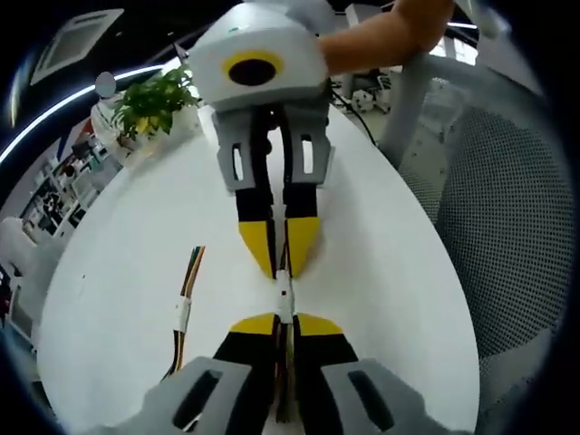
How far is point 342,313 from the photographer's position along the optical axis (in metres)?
0.121

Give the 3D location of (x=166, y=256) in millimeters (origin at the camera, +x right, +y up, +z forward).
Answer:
(-149, -37, 200)

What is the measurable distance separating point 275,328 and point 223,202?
0.619ft

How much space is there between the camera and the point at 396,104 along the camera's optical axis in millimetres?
199

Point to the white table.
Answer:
(109,263)

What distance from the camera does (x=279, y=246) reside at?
0.564 ft

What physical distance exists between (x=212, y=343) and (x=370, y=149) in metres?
0.312

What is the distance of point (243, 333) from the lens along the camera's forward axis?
0.077 metres

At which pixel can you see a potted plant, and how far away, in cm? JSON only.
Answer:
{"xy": [154, 100], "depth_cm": 40.8}

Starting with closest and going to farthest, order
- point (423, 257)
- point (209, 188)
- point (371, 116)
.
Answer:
point (423, 257), point (209, 188), point (371, 116)

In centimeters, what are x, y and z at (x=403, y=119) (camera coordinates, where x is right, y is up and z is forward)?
(16.3, 15.0, 19.9)

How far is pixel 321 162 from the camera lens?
12.1 centimetres

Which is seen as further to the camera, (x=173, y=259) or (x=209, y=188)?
(x=209, y=188)

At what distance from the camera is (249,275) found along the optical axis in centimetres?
16.0

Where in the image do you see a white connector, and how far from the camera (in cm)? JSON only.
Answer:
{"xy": [184, 313], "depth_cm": 14.0}

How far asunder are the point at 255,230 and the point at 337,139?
0.249 meters

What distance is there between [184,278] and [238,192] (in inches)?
4.49

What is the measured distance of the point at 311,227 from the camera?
0.425ft

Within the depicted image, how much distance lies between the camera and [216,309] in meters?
0.143

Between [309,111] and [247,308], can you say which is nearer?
[309,111]

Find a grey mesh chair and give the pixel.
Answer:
(507, 227)
